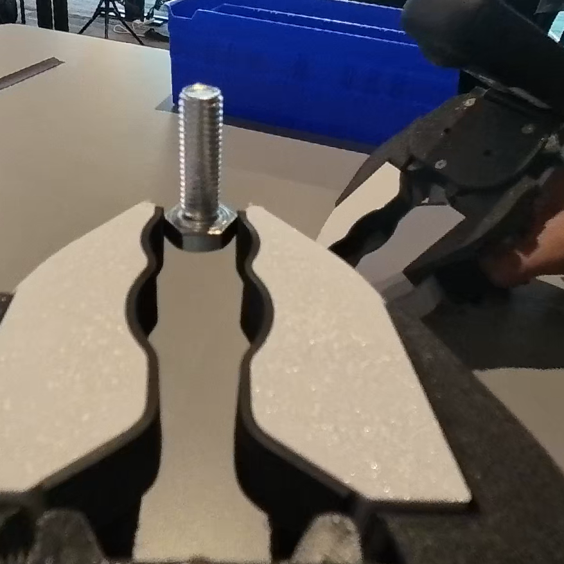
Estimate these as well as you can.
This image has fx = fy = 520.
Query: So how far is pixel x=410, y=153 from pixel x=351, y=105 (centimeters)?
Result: 22.9
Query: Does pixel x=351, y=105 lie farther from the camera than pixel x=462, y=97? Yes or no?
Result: Yes
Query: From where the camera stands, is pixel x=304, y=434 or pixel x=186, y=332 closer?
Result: pixel x=304, y=434
